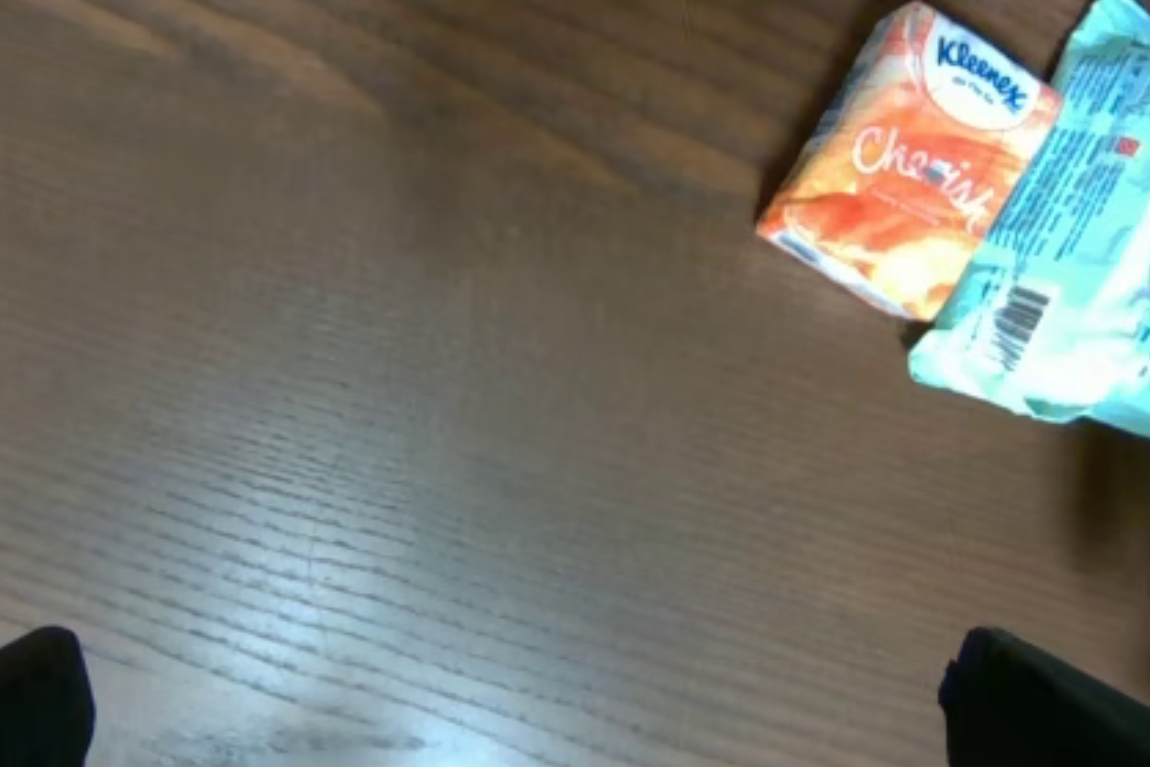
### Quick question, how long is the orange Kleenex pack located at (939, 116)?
Around 75 millimeters

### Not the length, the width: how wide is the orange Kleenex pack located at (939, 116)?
Around 53 millimeters

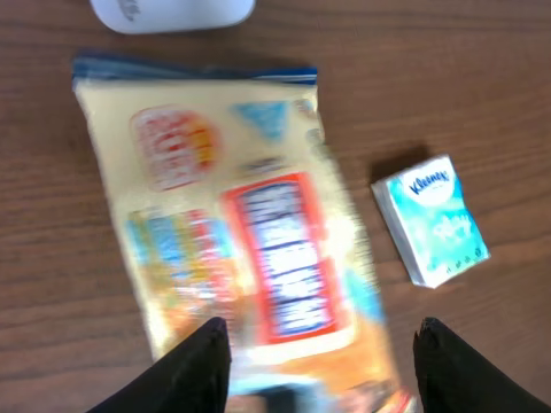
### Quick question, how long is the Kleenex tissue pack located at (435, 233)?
Around 72 millimeters

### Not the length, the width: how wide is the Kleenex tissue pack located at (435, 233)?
Around 49 millimeters

